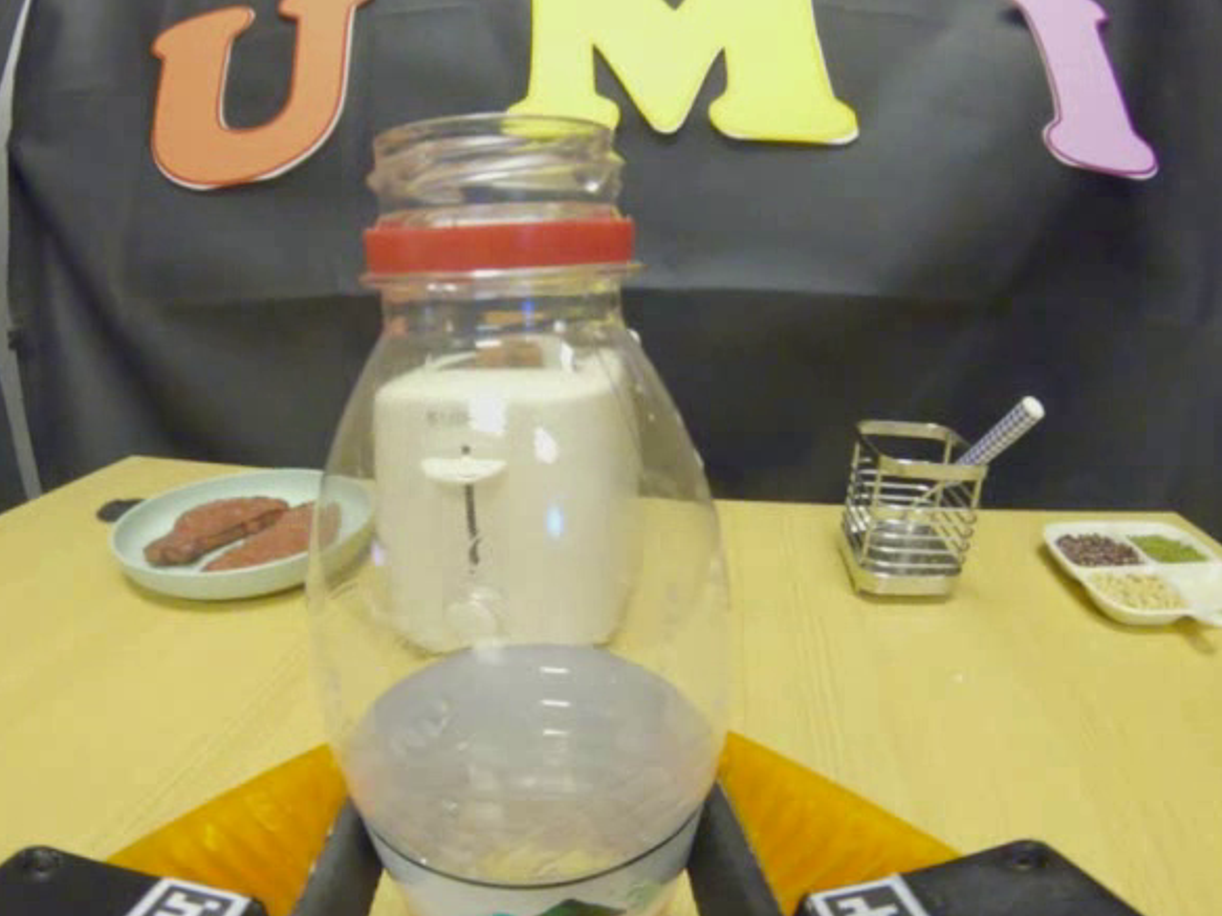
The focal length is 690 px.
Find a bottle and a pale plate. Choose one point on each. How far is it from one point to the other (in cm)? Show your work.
Bottle: pixel (522, 629), depth ≈ 8.2 cm
Pale plate: pixel (179, 581), depth ≈ 38.5 cm
Gap in the image plane ≈ 22.4 cm
Depth gap = 38.5 - 8.2 = 30.3 cm
Straight-line distance = sqrt(gap in the image plane^2 + depth gap^2) = sqrt(22.4^2 + 30.3^2) = 37.7 cm
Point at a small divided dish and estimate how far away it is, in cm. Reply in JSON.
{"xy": [1109, 581], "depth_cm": 32.8}
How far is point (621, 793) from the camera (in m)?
0.087
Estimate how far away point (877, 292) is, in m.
0.548
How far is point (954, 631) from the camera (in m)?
0.330
